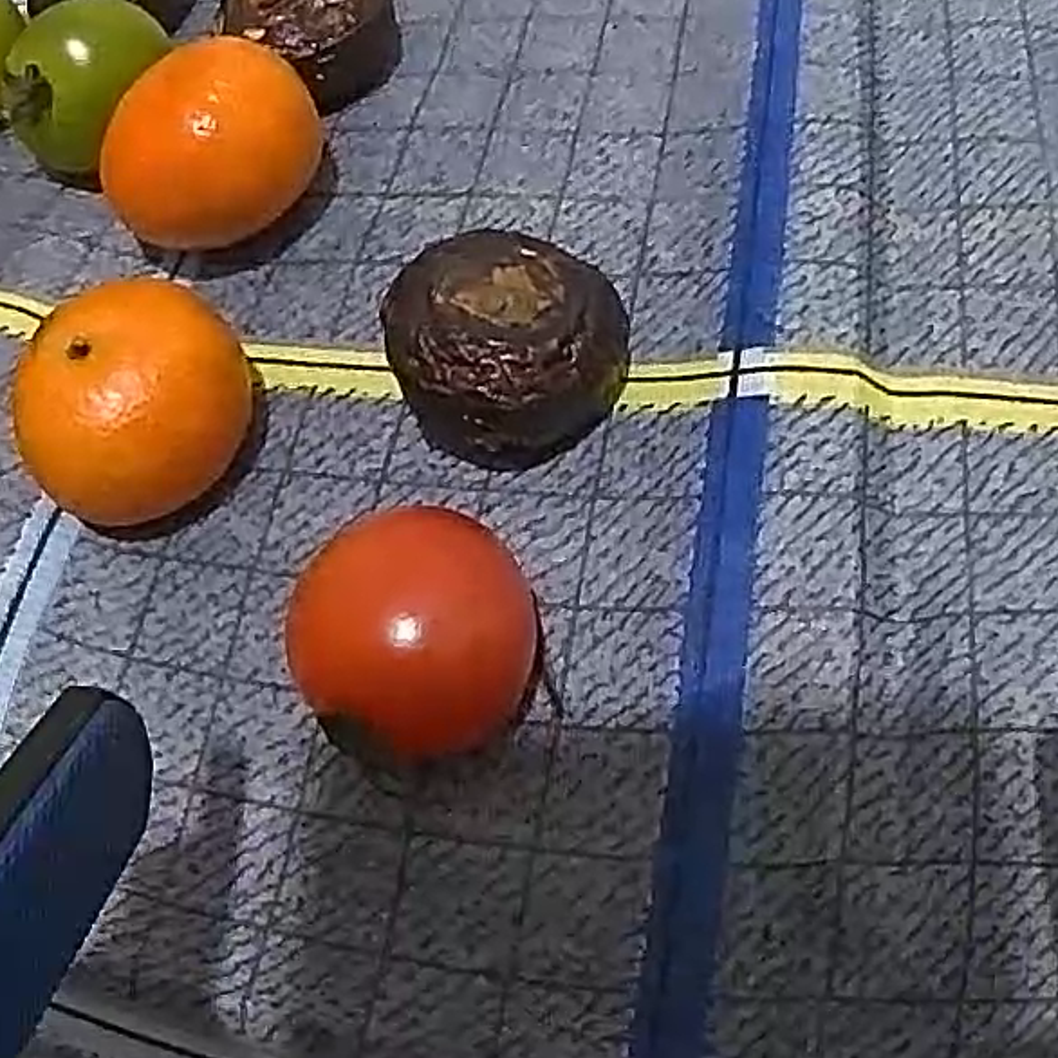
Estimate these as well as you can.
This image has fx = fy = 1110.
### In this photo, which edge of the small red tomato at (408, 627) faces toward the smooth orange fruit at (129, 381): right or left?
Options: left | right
left

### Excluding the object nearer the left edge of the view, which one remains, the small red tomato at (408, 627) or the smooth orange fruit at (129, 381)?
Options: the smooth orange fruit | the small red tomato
the small red tomato

